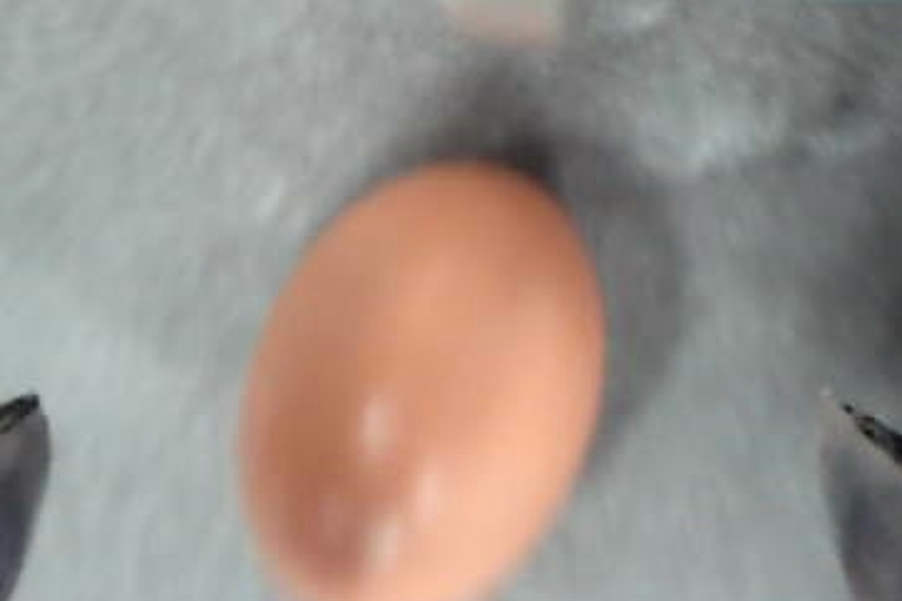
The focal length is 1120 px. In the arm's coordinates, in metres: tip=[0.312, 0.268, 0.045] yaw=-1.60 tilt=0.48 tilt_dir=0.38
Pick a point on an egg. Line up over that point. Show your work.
Egg: pixel (426, 398)
Spot straight below the gripper: (456, 428)
Gap right in the image ≈ -0.002 m
Gap up in the image ≈ 0.004 m
Image right, in the arm's axes = (cos(yaw), sin(yaw)) = (cos(-1.60), sin(-1.60)) = (-0.029, -1.000)
Image up, in the arm's axes = (-sin(yaw), cos(yaw)) = (1.000, -0.029)
Move = gap right × image right + gap up × image up = -0.002 × (-0.029, -1.000) + 0.004 × (1.000, -0.029) = (0.004, 0.002) m
Target = tip + move = (0.312, 0.268) + (0.004, 0.002) = (0.316, 0.270) m
Length of the move = √(0.004² + 0.002²) = 0.004 m
Lined up to begin with (within 0.02 m)? 0.004 < 0.02, so yes
